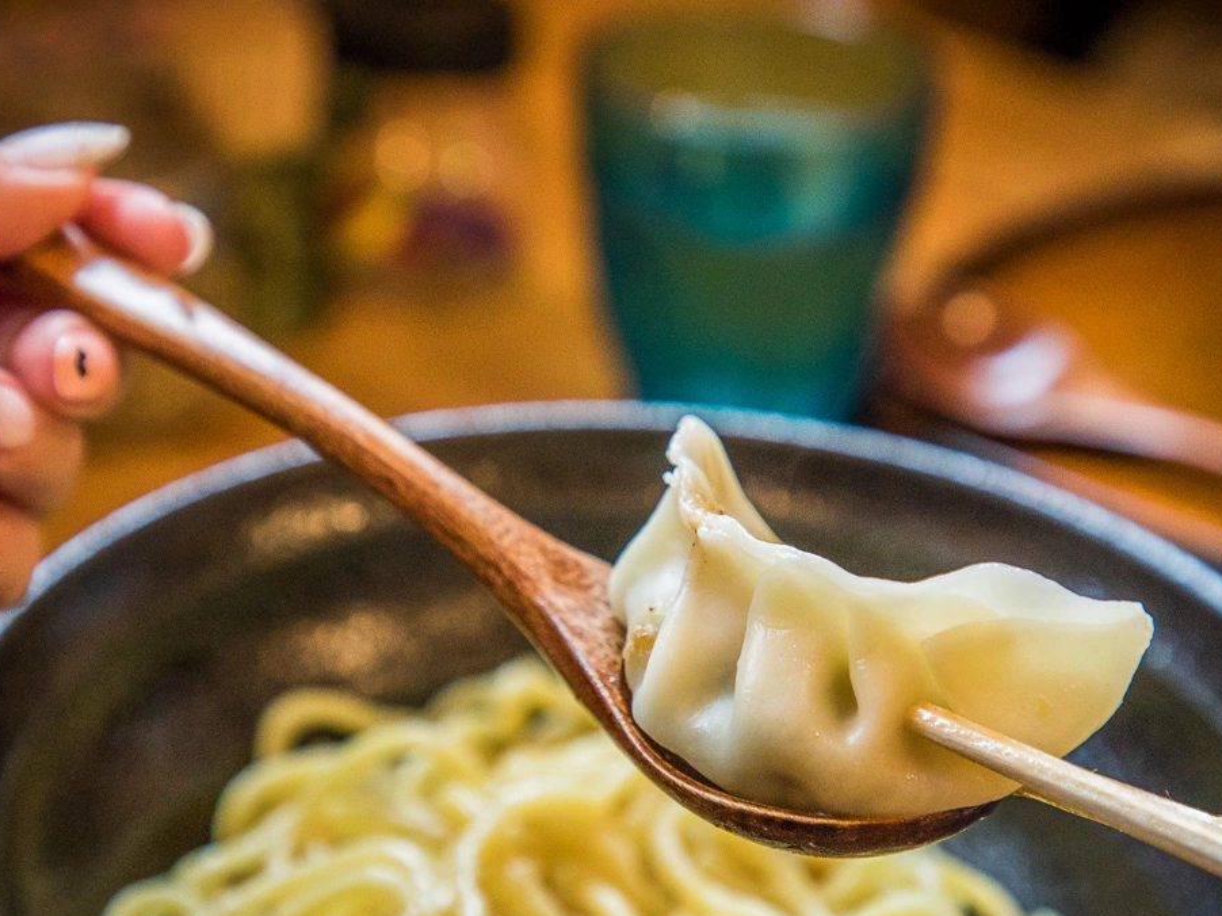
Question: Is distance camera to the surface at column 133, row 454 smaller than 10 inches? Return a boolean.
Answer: False

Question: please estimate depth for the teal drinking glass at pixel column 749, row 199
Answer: 16.9 inches, roughly.

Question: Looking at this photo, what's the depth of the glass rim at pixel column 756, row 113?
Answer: 18.0 inches, roughly.

